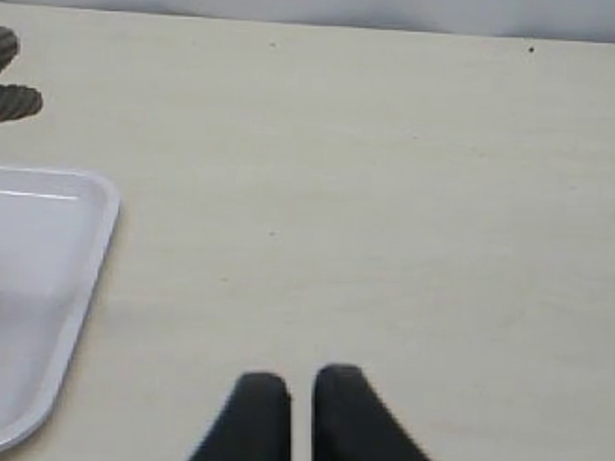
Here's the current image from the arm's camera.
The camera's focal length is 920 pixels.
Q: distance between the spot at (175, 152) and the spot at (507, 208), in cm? 18.8 cm
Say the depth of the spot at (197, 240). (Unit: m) 0.460 m
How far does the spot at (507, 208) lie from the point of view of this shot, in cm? 50.8 cm
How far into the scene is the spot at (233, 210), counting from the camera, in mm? 485 mm
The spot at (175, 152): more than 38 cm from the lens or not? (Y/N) Y
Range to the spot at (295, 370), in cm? 39.0 cm
